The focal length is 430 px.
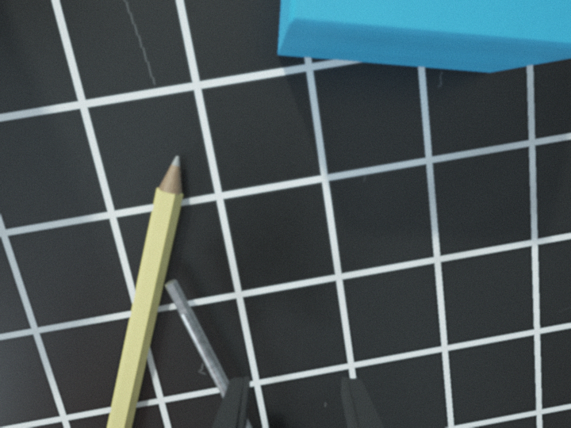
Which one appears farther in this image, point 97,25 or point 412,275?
point 412,275

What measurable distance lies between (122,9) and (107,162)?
42 millimetres

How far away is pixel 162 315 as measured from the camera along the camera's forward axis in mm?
138

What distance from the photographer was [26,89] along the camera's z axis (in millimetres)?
120

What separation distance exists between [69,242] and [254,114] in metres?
0.068

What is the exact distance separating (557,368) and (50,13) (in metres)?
0.196

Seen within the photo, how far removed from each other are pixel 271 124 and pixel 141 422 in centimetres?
10.8

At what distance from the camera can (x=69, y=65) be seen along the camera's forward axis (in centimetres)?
12.0

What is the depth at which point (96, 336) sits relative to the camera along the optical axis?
13.8 centimetres

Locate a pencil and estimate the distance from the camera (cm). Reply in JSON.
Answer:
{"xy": [147, 297], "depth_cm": 12.9}

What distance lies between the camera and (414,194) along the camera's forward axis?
134 millimetres

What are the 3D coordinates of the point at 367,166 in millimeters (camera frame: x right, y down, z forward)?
(25, -14, 132)

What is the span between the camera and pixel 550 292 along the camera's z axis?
0.145 m

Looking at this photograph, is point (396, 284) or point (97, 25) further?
point (396, 284)

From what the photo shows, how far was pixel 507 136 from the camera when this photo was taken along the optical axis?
0.132 metres

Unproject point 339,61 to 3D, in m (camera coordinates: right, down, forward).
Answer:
(0.015, -0.044, 0.124)

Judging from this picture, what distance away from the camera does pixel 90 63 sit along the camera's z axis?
0.393 ft
